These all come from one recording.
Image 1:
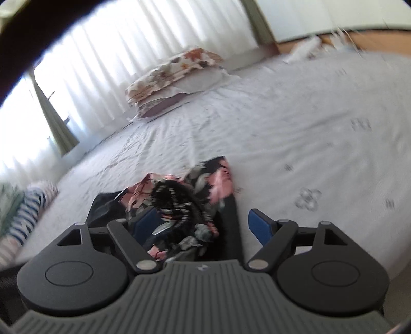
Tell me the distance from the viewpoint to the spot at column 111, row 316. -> I'd estimate 0.1 feet.
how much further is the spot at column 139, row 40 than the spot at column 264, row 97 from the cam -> The spot at column 139, row 40 is 2.5 feet farther back.
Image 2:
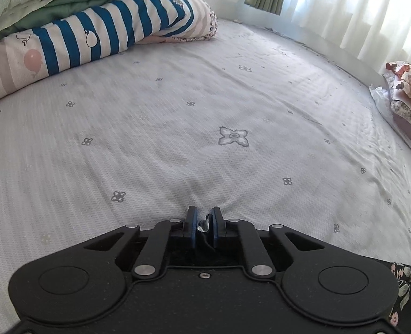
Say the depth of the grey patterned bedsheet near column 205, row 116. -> 0.8 feet, roughly.
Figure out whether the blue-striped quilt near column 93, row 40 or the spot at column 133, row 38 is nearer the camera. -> I'd say the blue-striped quilt near column 93, row 40.
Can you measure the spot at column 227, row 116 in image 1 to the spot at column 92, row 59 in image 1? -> Just about 5.2 feet.
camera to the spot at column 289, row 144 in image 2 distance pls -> Approximately 0.8 feet.
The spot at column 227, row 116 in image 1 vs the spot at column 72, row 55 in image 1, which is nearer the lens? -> It's the spot at column 227, row 116 in image 1.
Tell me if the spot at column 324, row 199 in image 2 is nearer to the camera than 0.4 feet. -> Nope.
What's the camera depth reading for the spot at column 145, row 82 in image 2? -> 0.9 feet, roughly.
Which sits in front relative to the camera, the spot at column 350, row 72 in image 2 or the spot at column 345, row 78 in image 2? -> Going with the spot at column 345, row 78 in image 2.
